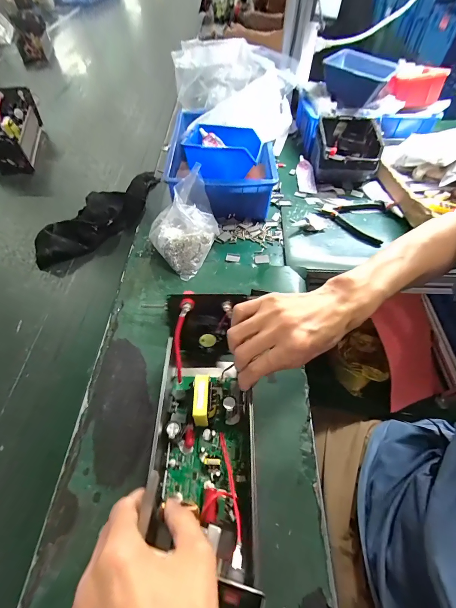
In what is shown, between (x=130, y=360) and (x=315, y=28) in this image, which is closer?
(x=130, y=360)

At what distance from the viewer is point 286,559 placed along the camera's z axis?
0.242 meters

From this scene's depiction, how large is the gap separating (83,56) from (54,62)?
134.9 cm

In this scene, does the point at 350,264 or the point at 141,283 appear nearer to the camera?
the point at 141,283

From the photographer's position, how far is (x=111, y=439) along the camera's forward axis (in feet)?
0.991

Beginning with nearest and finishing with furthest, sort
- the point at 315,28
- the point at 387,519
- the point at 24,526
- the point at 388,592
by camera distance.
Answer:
the point at 388,592 < the point at 387,519 < the point at 24,526 < the point at 315,28

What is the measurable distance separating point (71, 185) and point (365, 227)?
637mm

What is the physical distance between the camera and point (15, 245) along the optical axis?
50.9cm

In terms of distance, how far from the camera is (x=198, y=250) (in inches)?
18.15

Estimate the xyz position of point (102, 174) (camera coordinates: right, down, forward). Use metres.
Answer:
(-0.298, -0.300, 0.661)

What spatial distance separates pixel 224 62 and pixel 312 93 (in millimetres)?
202

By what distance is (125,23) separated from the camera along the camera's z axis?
189.3cm

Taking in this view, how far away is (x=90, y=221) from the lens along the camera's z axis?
500 mm

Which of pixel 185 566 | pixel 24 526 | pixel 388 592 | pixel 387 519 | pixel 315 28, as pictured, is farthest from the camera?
pixel 315 28

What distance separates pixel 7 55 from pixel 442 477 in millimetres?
1713

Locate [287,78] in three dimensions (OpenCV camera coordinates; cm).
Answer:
(12.2, -46.4, 61.0)

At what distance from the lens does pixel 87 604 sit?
13.2cm

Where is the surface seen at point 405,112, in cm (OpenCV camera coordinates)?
(37.9, -40.6, 63.2)

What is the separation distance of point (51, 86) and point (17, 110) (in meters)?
0.484

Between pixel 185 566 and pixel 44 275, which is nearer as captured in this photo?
pixel 185 566

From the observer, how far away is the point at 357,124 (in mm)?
625

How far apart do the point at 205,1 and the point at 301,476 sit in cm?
172.8

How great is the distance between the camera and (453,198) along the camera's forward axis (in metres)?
0.548
